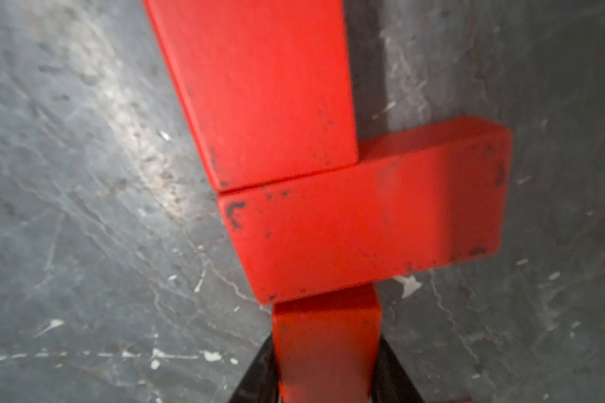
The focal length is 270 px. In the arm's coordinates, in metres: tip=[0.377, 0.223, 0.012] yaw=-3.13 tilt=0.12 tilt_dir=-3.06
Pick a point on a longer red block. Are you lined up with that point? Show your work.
Longer red block: pixel (326, 328)
Going straight down, the gripper lands at: (331, 347)
Gap right in the picture ≈ -0.003 m
Gap up in the picture ≈ 0.025 m
Picture right, in the arm's axes = (cos(yaw), sin(yaw)) = (cos(-3.13), sin(-3.13)) = (-1.000, -0.012)
Picture up, in the arm's axes = (-sin(yaw), cos(yaw)) = (0.012, -1.000)
Move = gap right × picture right + gap up × picture up = -0.003 × (-1.000, -0.012) + 0.025 × (0.012, -1.000) = (0.003, -0.025) m
New position = tip + move = (0.377, 0.223) + (0.003, -0.025) = (0.380, 0.198) m
Distance to move = √(0.003² + (-0.025)²) = 0.025 m
Lined up (within 0.02 m)? 0.025 ≥ 0.02, so no
